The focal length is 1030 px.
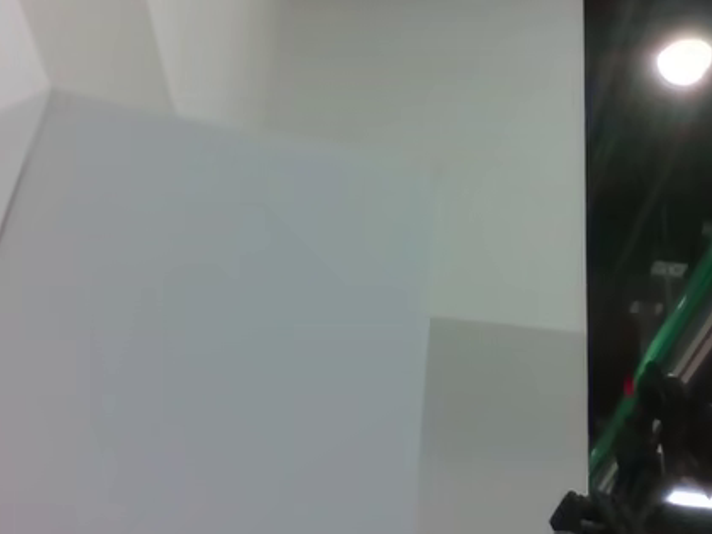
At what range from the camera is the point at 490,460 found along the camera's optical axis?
6.729 feet

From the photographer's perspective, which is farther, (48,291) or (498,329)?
(498,329)

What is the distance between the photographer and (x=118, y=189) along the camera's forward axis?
39.35 inches

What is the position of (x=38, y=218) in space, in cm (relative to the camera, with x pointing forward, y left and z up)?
(96.3, 29.0, 4.4)

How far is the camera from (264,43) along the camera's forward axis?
2.521 meters

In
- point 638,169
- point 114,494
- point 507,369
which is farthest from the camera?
point 638,169

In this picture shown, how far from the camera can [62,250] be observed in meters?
0.949

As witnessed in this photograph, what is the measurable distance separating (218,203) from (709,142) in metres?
3.900

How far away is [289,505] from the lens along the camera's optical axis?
0.856 metres

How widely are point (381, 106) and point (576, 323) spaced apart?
0.714 meters

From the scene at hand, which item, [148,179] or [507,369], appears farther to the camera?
[507,369]

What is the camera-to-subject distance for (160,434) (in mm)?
872

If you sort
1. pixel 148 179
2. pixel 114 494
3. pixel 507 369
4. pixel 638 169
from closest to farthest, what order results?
pixel 114 494 → pixel 148 179 → pixel 507 369 → pixel 638 169

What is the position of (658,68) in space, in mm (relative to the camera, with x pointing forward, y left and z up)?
(4117, -1210, 794)

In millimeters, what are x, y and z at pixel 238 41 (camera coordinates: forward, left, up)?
(2211, 249, 479)

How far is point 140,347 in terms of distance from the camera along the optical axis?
2.991 ft

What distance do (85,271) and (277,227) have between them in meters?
0.184

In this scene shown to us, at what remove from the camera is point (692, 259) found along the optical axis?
518.0cm

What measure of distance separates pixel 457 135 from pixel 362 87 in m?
0.263

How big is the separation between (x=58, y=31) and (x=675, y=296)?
4.705m

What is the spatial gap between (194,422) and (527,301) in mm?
1464

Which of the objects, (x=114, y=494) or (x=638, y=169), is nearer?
(x=114, y=494)

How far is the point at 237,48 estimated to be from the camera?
2193 mm
